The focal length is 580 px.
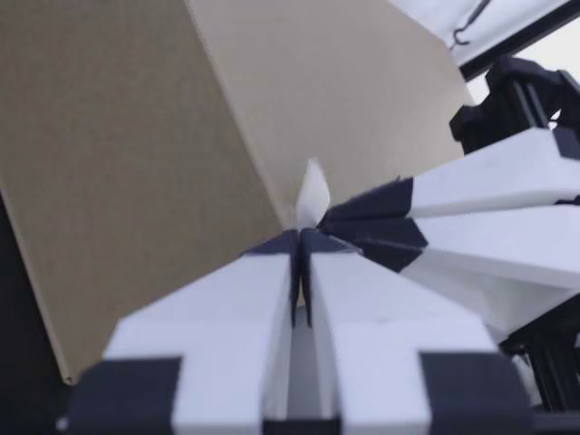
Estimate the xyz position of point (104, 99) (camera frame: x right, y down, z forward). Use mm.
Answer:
(-70, -40, 199)

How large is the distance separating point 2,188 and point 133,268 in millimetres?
76

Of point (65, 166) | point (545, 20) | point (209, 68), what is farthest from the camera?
point (545, 20)

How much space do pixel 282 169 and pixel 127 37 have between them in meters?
0.07

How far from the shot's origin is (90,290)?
0.693 ft

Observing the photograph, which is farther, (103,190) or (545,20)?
(545,20)

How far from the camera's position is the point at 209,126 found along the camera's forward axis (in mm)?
179

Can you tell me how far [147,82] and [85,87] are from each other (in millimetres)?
29

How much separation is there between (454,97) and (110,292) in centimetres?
34.5

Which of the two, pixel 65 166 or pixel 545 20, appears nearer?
pixel 65 166

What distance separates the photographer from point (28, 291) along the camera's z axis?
224mm

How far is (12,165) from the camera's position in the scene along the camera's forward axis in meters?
0.23

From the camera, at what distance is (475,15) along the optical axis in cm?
61.7

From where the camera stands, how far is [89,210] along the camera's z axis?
0.682 ft

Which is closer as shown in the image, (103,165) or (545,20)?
(103,165)

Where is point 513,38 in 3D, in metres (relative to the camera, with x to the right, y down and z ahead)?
(0.230, -0.198, 0.648)

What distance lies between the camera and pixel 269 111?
190 mm

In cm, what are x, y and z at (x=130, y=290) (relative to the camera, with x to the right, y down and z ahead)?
(-6.2, 2.7, 20.1)

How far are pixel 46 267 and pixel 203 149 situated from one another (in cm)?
8.8

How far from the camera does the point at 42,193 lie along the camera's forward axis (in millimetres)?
220

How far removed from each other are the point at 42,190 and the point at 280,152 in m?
0.10

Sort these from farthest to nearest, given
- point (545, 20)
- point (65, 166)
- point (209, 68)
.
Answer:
point (545, 20) > point (65, 166) > point (209, 68)

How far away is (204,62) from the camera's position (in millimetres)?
177
